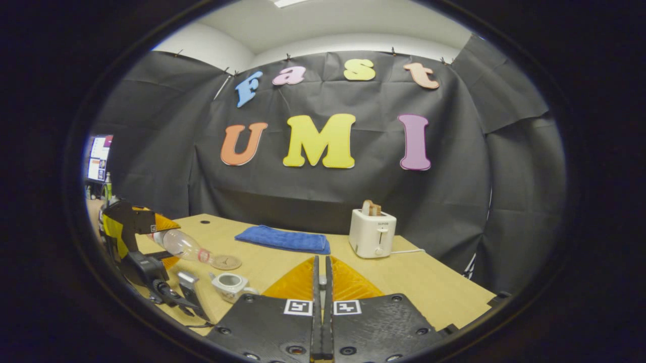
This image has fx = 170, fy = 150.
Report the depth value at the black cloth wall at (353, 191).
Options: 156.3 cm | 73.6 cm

73.6 cm

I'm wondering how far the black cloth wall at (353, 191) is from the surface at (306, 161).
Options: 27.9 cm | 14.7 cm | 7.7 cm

27.9 cm

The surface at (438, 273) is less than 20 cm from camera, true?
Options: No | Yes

No

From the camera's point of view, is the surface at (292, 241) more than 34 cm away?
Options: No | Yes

Yes

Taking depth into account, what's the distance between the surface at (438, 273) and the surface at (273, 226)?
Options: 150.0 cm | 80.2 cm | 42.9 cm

80.2 cm

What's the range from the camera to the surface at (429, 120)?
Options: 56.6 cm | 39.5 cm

56.6 cm

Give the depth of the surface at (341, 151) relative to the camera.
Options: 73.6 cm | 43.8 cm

73.6 cm

